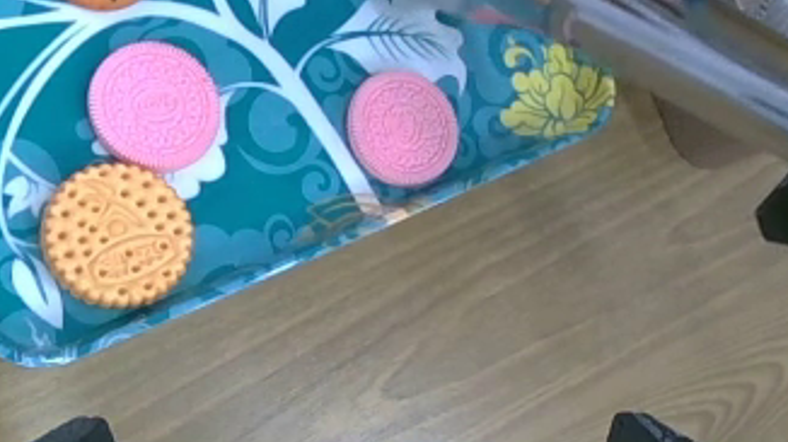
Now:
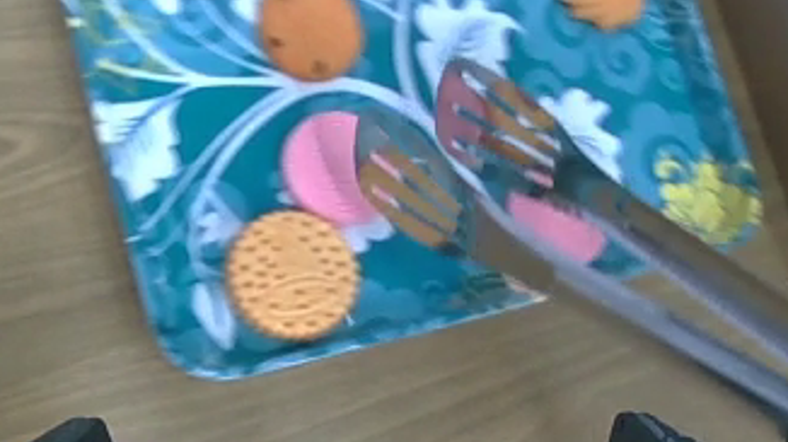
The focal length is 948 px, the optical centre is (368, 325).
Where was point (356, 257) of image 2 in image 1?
[187, 204]
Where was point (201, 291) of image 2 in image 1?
[19, 267]
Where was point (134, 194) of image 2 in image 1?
out of view
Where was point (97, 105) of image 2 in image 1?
out of view
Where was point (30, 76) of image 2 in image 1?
out of view
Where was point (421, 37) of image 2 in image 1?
out of view
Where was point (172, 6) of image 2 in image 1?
out of view
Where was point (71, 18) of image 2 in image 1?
out of view
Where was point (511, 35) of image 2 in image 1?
out of view
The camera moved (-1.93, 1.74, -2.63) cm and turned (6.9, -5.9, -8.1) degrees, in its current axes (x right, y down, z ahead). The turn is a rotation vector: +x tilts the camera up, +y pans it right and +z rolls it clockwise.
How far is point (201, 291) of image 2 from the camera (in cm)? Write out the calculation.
Match in image 1: (19, 267)
Lens distortion: small
With the camera's turn undone = (19, 267) rotated by (-6.9, 5.9, 8.1) degrees = (130, 341)
Disparity in x = 130 - 201 = -71 px
Pixels from centre = 130 - 368 = -238 px
Depth = (focal length · move right - pixels from centre · move ahead) / disparity = (948 · (-1.93) - (-238) · (-2.63)) / (-71) = (-1829.64 - 625.94) / (-71) = -2455.58 / (-71) = 34.6 cm
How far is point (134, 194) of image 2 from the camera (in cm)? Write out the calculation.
Match in image 1: out of view, so can't triangulate
Estimated depth ≈ 33.6 cm
